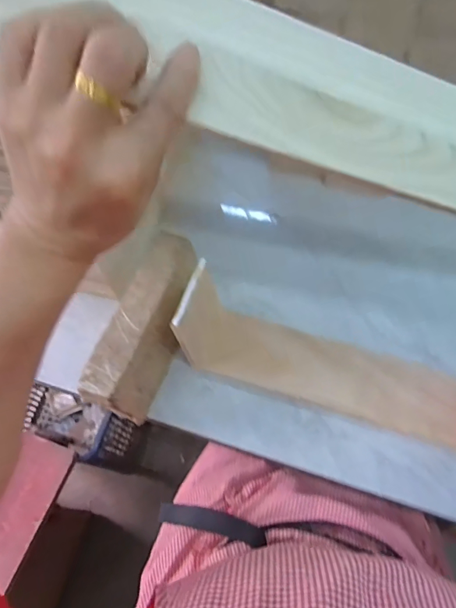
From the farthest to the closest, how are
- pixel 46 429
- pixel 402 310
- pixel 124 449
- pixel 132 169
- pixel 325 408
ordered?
1. pixel 46 429
2. pixel 124 449
3. pixel 402 310
4. pixel 325 408
5. pixel 132 169

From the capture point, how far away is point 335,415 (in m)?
0.491

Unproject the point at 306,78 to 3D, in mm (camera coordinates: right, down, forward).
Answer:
(50, -136, 281)

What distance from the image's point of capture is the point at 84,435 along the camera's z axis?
47.75 inches

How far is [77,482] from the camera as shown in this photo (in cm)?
116.2

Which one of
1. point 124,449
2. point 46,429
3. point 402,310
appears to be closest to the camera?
point 402,310

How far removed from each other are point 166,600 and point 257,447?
26.3 centimetres

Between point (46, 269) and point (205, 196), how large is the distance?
0.394 metres

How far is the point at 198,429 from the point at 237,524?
12.9cm

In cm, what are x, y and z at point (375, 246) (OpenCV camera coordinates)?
(20.8, -7.6, 59.6)

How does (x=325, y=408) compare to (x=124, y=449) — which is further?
(x=124, y=449)

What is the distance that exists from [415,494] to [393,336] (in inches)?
7.70

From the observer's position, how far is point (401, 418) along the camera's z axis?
47.7cm

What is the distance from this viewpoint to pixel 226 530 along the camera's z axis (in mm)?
419

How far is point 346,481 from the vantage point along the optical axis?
45.9 cm

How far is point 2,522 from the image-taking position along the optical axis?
0.712 metres

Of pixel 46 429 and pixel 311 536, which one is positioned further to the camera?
pixel 46 429

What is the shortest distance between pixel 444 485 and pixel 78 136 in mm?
477

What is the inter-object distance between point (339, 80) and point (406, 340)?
0.348 meters

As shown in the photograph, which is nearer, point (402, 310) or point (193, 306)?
point (193, 306)

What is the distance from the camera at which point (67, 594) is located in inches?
36.28

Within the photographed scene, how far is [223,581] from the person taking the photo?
250 millimetres

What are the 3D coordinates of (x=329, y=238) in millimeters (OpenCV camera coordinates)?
(146, -88, 606)
